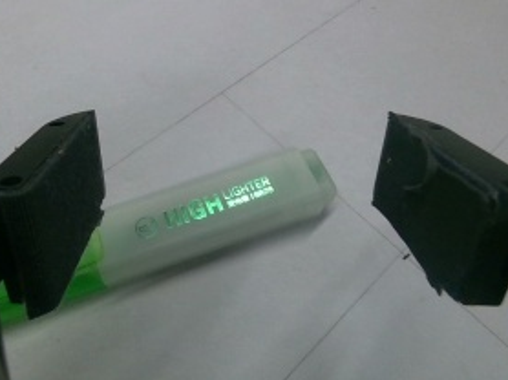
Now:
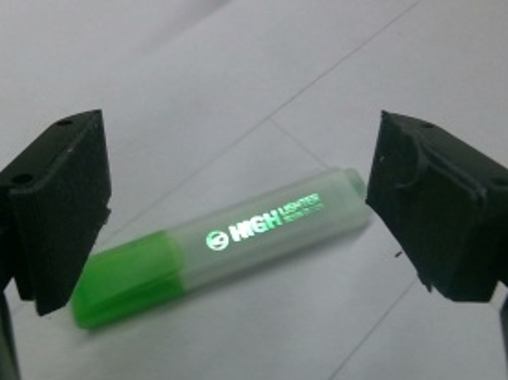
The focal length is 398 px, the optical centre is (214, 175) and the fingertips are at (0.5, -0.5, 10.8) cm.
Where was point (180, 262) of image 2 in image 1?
[100, 253]
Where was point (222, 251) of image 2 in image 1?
[150, 240]
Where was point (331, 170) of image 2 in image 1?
[286, 151]
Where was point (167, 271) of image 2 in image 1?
[84, 262]
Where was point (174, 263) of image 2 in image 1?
[95, 253]
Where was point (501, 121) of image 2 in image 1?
[481, 103]
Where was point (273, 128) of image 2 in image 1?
[226, 104]
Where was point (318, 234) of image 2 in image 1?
[268, 223]
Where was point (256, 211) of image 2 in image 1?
[196, 194]
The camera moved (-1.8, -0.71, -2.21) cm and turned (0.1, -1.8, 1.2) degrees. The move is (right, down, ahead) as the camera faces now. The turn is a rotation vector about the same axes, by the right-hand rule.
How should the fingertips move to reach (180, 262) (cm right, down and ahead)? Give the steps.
Match in image 1: (100, 253)
Lens distortion: small
Without the rotation = (100, 253) rotated by (-0.1, 1.8, -1.2) degrees = (115, 255)
Parallax in x = 115 − 180 = -65 px
Pixels from centre = 115 − 214 = -99 px
Depth = (focal length × move right − pixels from centre × move ahead) / parallax = (398 × (-1.8) − (-99) × (-2.21)) / (-65) = (-716.4 − 218.79) / (-65) = -935.19 / (-65) = 14.4 cm
Right of the camera = (x − centre x) × depth / focal length = (180 − 214) × 14.4 / 398 = -1.2 cm
Down from the camera = (y − centre y) × depth / focal length = (262 − 175) × 14.4 / 398 = 3.1 cm
Offset = (right, down, depth) − fingertips = (-1.2, 3.1, 14.4) − (0.5, -0.5, 10.8) = (-1.7, 3.6, 3.6) cm
Would closing now pinch that exact spot? no
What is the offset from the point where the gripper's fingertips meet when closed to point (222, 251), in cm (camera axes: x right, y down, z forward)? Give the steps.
Match in image 1: (150, 240)
Lens distortion: small
Without the rotation = (150, 240) rotated by (-0.1, 1.8, -1.2) degrees = (164, 242)
Parallax in x = 164 − 222 = -58 px
Pixels from centre = 164 − 214 = -50 px
Depth = (focal length × move right − pixels from centre × move ahead) / parallax = (398 × (-1.8) − (-50) × (-2.21)) / (-58) = (-716.4 − 110.5) / (-58) = -826.9 / (-58) = 14.3 cm
Right of the camera = (x − centre x) × depth / focal length = (222 − 214) × 14.3 / 398 = 0.3 cm
Down from the camera = (y − centre y) × depth / focal length = (251 − 175) × 14.3 / 398 = 2.7 cm
Offset = (right, down, depth) − fingertips = (0.3, 2.7, 14.3) − (0.5, -0.5, 10.8) = (-0.2, 3.2, 3.5) cm
Would closing now pinch that exact spot? no
